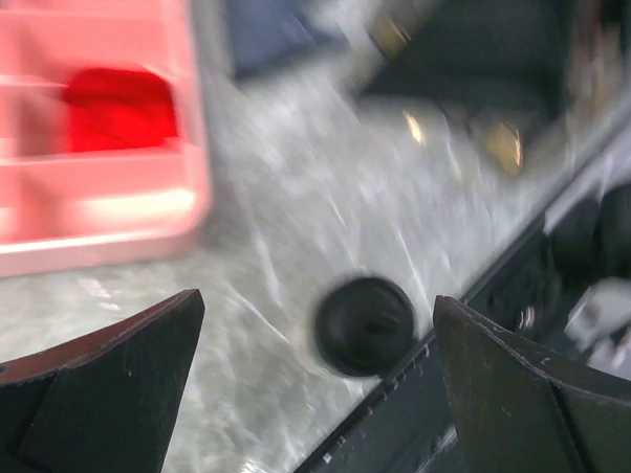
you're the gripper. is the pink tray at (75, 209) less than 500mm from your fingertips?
Yes.
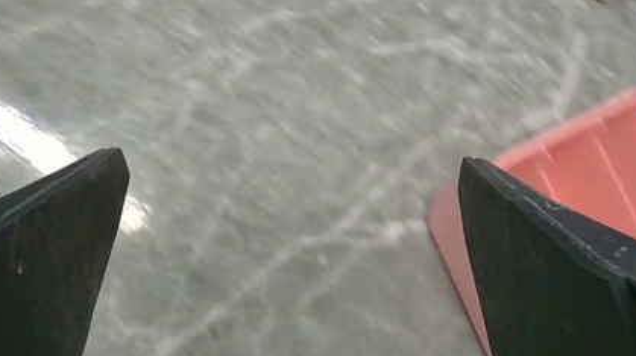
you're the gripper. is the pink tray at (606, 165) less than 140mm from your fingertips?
No.
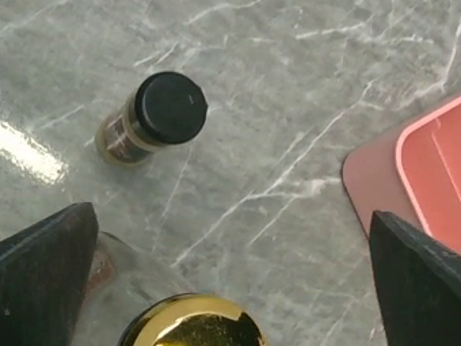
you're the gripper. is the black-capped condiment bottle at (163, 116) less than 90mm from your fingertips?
No.
